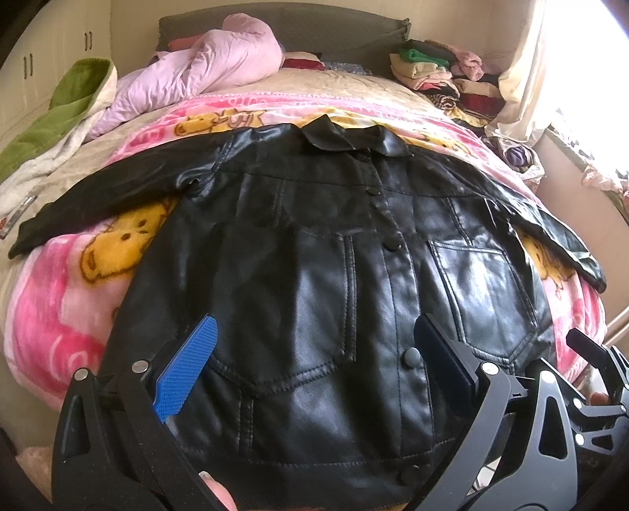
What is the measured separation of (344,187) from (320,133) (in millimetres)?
138

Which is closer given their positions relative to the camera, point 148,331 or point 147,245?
point 148,331

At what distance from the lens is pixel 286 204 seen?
0.275 m

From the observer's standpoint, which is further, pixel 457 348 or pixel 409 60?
pixel 409 60

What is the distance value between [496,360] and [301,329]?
0.601 feet

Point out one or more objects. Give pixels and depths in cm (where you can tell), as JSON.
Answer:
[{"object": "black leather jacket", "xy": [334, 256], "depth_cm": 21.0}, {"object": "pink cartoon blanket", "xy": [51, 322]}, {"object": "crumpled lilac quilted garment", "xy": [196, 66], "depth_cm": 61.6}, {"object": "pale curtain", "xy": [523, 79]}, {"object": "green-and-white towel", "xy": [66, 105]}, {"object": "dark headboard", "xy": [314, 31]}]

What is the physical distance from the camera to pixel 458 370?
0.068 m

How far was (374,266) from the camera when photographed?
0.684 feet

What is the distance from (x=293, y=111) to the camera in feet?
1.710

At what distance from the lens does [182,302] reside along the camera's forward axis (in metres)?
0.164

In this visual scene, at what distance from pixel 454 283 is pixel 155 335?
262mm

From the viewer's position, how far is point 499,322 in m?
0.185

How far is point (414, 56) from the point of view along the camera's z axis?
1.179m

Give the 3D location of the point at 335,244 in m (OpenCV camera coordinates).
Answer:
(0.020, -0.006, 0.220)

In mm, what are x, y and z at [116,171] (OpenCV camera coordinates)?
(-306, -123, 268)

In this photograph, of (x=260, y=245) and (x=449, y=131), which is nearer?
(x=260, y=245)

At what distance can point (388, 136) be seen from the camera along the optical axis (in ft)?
1.296

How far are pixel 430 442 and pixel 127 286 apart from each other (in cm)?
28.3
